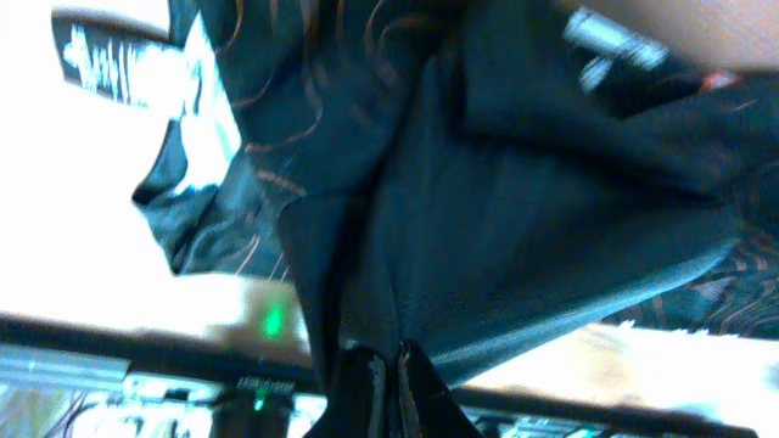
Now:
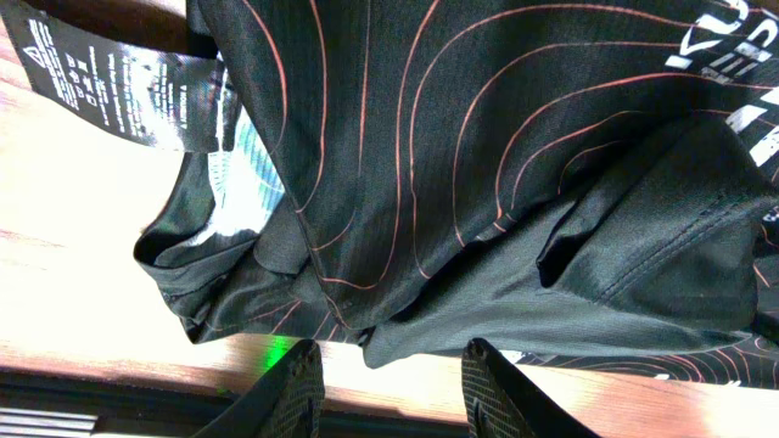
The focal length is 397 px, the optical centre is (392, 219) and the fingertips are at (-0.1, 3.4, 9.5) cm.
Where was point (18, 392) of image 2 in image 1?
[62, 340]
